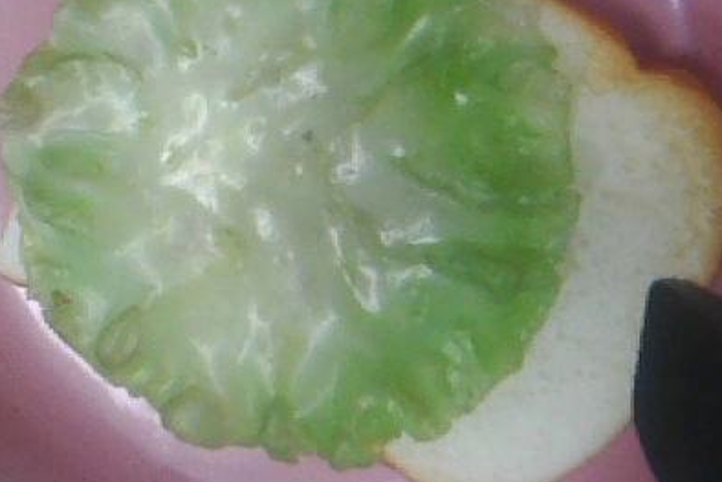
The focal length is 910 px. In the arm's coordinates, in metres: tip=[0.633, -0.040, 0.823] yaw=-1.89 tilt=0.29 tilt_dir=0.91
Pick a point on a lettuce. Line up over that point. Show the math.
Lettuce: pixel (290, 167)
Going straight down, the gripper lands at: (360, 222)
Gap right in the picture: about -0.014 m
Gap up in the picture: about 0.009 m
Picture right, in the arm's axes = (cos(yaw), sin(yaw)) = (cos(-1.89), sin(-1.89)) = (-0.314, -0.949)
Picture up, in the arm's axes = (-sin(yaw), cos(yaw)) = (0.949, -0.314)
Move = gap right * picture right + gap up * picture up = -0.014 * (-0.314, -0.949) + 0.009 * (0.949, -0.314) = (0.013, 0.010) m
New position = tip + move = (0.633, -0.040) + (0.013, 0.010) = (0.646, -0.030) m
Length of the move = sqrt(0.013^2 + 0.010^2) = 0.016 m
Already lined up (within 0.02 m)? 0.016 < 0.02, so yes
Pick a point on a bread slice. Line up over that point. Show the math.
Bread slice: pixel (651, 138)
Going straight down, the gripper lands at: (360, 222)
Gap right in the picture: about 0.049 m
Gap up in the picture: about 0.019 m
Picture right, in the arm's axes = (cos(yaw), sin(yaw)) = (cos(-1.89), sin(-1.89)) = (-0.314, -0.949)
Picture up, in the arm's axes = (-sin(yaw), cos(yaw)) = (0.949, -0.314)
Move = gap right * picture right + gap up * picture up = 0.049 * (-0.314, -0.949) + 0.019 * (0.949, -0.314) = (0.003, -0.052) m
New position = tip + move = (0.633, -0.040) + (0.003, -0.052) = (0.636, -0.092) m
Length of the move = sqrt(0.003^2 + (-0.052)^2) = 0.052 m
Already lined up (within 0.02 m)? 0.052 >= 0.02, so no
